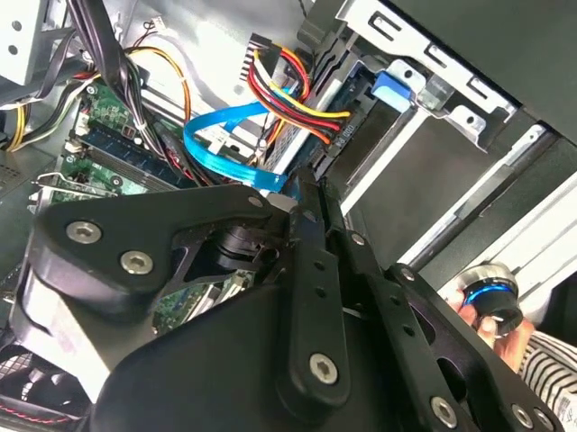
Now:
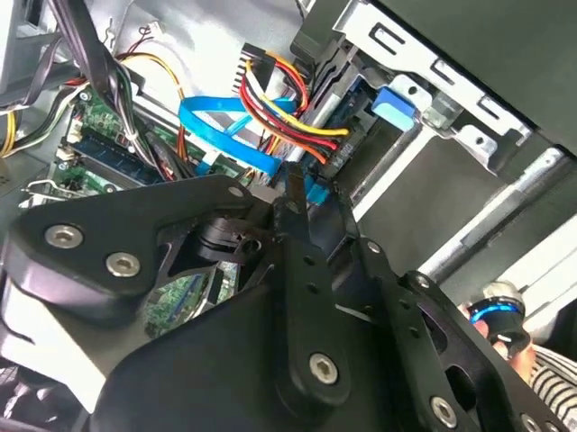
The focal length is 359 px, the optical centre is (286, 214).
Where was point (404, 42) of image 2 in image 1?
[400, 29]
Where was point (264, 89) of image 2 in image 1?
[271, 77]
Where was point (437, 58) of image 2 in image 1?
[430, 42]
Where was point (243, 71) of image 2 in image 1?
[251, 60]
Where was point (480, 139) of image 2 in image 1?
[471, 119]
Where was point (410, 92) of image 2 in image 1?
[406, 75]
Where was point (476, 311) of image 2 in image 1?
[471, 293]
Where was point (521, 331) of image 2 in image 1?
[515, 309]
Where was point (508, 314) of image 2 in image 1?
[502, 293]
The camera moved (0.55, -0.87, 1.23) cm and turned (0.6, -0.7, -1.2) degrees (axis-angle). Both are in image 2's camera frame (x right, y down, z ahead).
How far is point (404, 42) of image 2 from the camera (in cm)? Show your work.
In image 1: (400, 29)
Lens distortion: small
Corrected for the turn = (400, 29) rotated by (-0.6, 0.7, 1.2) degrees = (408, 35)
Parallax in y = 35 − 42 = -7 px, too small to triangulate
Depth by eye ≈ 11.5 cm
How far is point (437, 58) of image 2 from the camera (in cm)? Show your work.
In image 1: (430, 42)
Lens distortion: small
Corrected for the turn = (430, 42) rotated by (-0.6, 0.7, 1.2) degrees = (438, 49)
Parallax in y = 49 − 58 = -9 px, too small to triangulate
Depth by eye ≈ 11.7 cm
